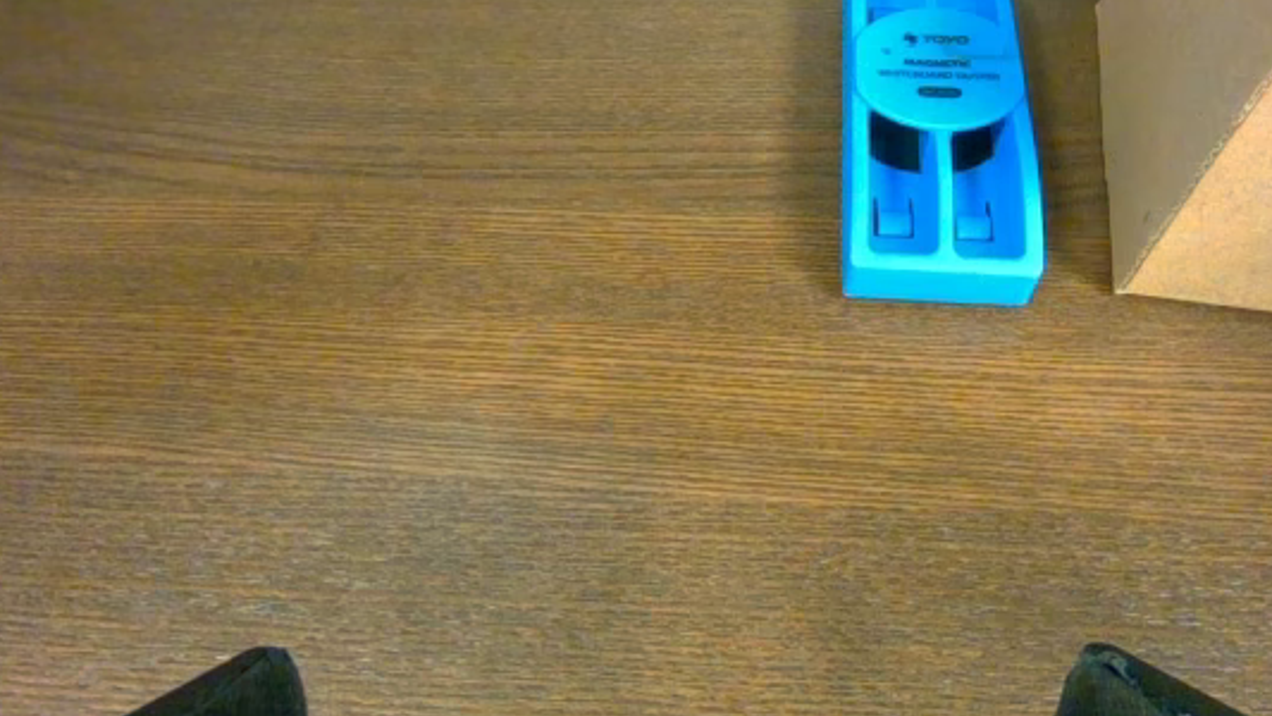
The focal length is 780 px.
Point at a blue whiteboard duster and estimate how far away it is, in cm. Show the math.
Pixel: (941, 161)
Edges: (846, 142), (1034, 142)
Apparent size = 1034 − 846 = 188 px
Actual size ≈ 5.5 cm
Distance from the camera = focal length × actual size / apparent size = 780 × 5.5 / 188 = 22.8 cm
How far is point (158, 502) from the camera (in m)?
0.21
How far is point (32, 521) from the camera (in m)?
0.21
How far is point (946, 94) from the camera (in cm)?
22.9
